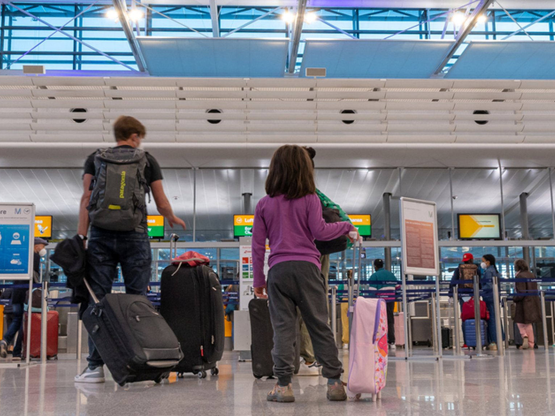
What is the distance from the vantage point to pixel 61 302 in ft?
34.9

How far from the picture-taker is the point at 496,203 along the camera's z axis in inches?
541

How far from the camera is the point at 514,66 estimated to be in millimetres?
17188

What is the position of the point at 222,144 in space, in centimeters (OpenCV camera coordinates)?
(-103, -118, 1262)

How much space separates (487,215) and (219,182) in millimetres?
5487

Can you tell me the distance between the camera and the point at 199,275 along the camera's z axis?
4761 mm

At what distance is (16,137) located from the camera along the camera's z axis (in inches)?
494

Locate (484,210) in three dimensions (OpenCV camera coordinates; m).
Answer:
(4.21, 0.05, 13.60)

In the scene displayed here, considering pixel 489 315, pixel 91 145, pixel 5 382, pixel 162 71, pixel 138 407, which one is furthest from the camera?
pixel 162 71

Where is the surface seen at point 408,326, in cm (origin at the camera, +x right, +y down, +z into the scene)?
(181, 164, 929)

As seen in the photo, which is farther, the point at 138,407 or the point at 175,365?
the point at 175,365

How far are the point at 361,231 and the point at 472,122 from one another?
10.1ft

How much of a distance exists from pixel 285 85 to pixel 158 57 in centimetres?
461

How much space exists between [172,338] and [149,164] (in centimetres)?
115

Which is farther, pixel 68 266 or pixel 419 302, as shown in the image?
pixel 419 302

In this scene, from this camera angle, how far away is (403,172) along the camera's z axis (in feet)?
45.2

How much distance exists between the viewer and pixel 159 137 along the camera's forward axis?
12691mm

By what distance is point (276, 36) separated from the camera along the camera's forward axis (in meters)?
20.0

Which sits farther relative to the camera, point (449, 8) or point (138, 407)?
point (449, 8)

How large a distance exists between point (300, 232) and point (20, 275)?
186 inches

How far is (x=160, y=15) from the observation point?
62.2 feet

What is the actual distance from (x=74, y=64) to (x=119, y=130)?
16938mm

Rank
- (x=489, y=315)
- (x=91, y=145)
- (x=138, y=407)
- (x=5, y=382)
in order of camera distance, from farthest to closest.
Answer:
(x=91, y=145) > (x=489, y=315) > (x=5, y=382) > (x=138, y=407)
